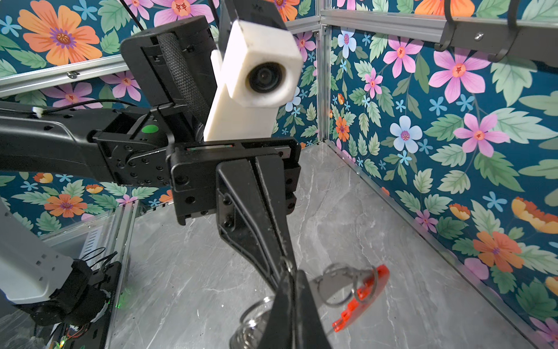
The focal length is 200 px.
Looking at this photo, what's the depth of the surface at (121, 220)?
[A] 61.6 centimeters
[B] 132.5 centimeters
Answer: [A]
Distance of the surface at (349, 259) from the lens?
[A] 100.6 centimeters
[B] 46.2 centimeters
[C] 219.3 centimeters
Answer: [B]
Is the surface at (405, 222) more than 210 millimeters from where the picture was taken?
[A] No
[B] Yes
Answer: [B]
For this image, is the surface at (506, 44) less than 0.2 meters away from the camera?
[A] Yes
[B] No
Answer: [B]
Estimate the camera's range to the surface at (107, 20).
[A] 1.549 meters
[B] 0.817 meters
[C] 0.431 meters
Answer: [C]
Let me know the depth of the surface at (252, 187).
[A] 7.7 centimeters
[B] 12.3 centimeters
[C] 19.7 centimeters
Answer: [B]
